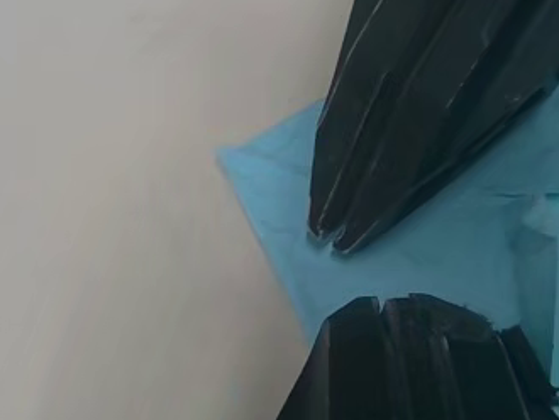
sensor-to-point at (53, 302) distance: 5.2 inches
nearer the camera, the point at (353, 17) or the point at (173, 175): the point at (353, 17)
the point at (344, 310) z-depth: 3.1 inches
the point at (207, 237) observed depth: 5.0 inches
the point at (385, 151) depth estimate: 4.0 inches
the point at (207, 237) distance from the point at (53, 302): 1.3 inches
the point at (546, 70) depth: 3.6 inches
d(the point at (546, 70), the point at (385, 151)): 1.0 inches
